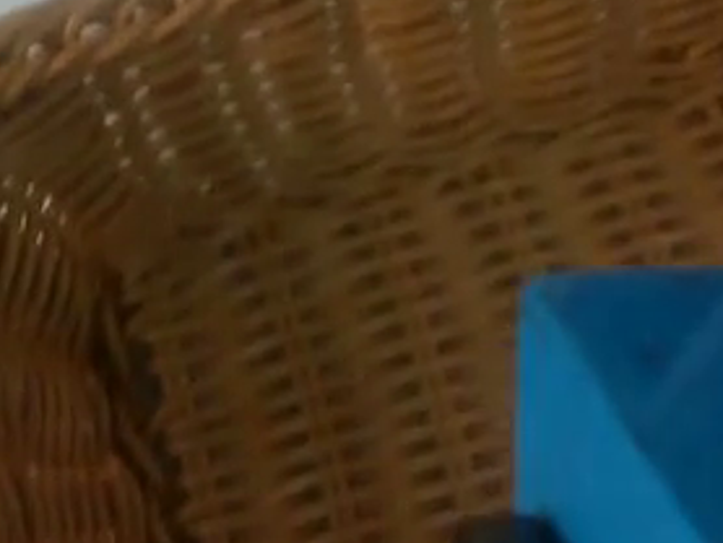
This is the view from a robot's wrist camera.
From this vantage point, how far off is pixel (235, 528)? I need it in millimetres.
298
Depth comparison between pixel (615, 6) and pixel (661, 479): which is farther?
pixel (615, 6)
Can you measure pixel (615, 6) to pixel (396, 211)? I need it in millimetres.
58
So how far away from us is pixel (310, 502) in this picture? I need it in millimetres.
299
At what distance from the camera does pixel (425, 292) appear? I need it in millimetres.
310
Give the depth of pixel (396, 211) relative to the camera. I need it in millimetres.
314
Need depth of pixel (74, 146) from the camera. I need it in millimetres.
285
